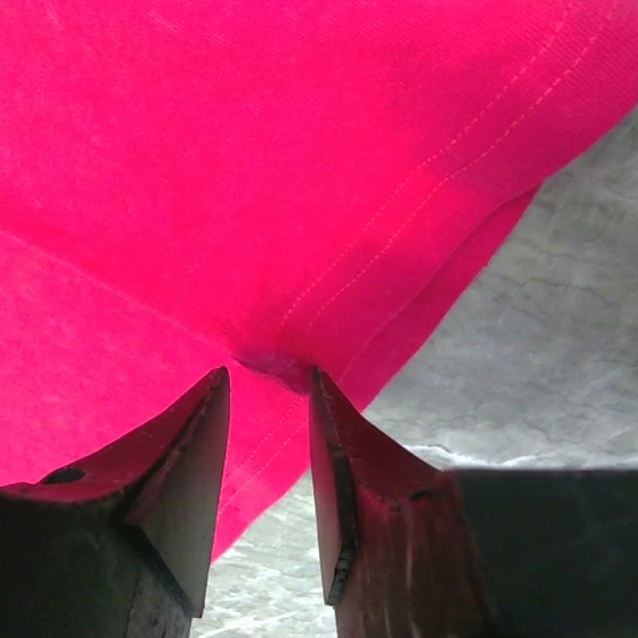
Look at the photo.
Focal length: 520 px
to reach the red cloth seen at <113, 200> do the jaws go right?
A) Yes B) No
Answer: B) No
distance camera the red cloth seen at <113, 200>
A) 39 centimetres B) 13 centimetres C) 23 centimetres D) 66 centimetres
Answer: B) 13 centimetres
